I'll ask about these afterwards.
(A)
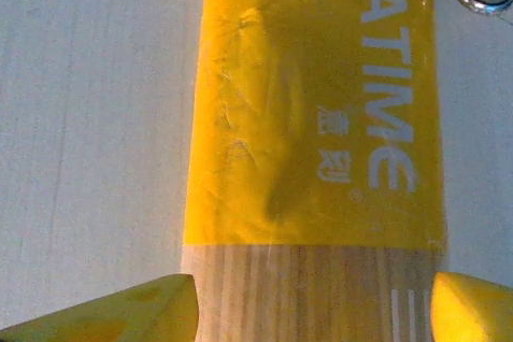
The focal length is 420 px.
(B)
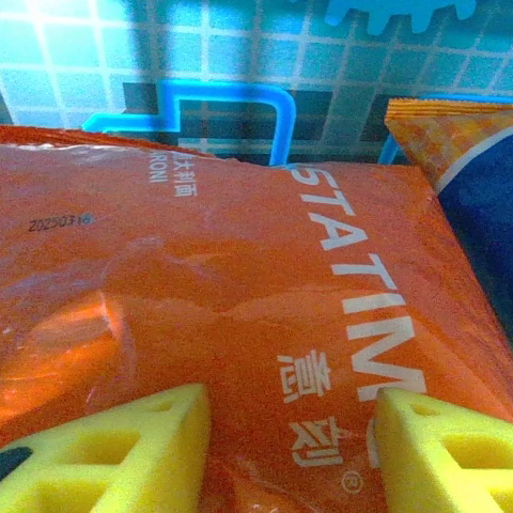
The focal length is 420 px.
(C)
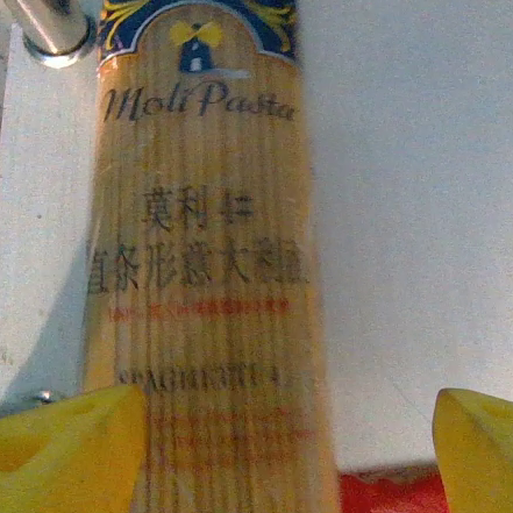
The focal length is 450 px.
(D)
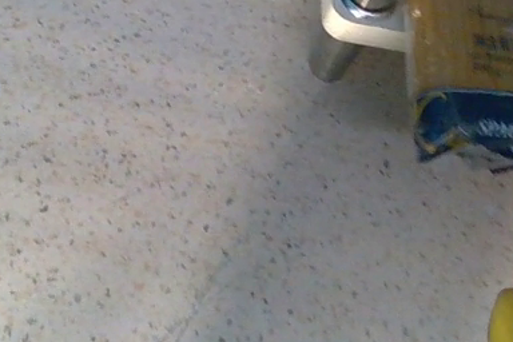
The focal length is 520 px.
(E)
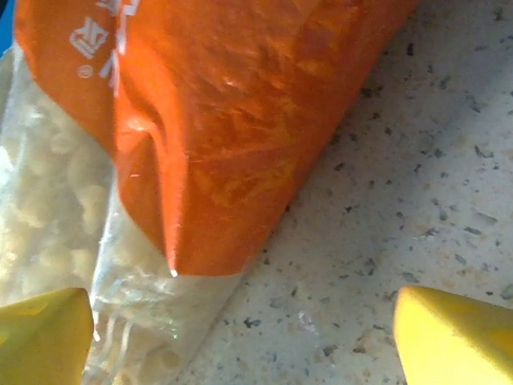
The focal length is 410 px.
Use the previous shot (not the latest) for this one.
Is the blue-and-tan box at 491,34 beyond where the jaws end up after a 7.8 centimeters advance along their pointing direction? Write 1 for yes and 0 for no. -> 1
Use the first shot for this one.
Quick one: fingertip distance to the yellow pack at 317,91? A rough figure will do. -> Estimated at 6 centimeters.
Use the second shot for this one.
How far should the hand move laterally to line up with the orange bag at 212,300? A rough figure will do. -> It comes to 2 centimeters to the left.
